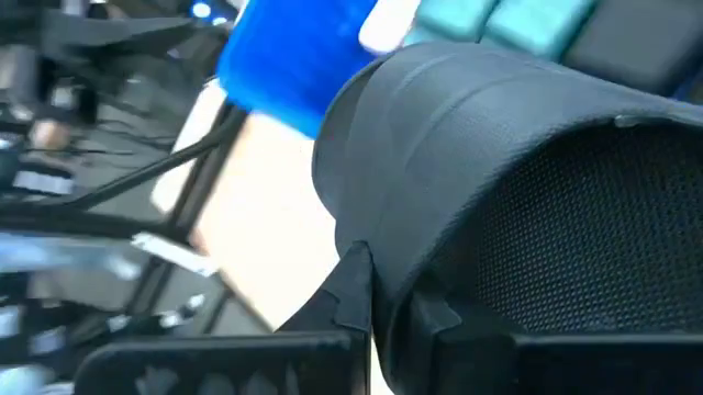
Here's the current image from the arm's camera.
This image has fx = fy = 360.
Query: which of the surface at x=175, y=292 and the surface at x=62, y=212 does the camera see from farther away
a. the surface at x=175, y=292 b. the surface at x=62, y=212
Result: a
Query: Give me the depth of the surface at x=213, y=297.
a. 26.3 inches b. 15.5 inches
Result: a
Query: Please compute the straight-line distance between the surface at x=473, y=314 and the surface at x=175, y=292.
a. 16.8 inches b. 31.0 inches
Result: b
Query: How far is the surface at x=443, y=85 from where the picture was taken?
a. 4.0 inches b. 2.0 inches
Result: a
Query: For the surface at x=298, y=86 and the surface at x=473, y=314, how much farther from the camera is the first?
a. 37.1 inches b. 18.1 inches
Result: b
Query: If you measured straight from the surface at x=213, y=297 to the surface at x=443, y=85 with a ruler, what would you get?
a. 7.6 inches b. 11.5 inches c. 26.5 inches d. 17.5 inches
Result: c
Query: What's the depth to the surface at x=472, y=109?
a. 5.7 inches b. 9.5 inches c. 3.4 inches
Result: c
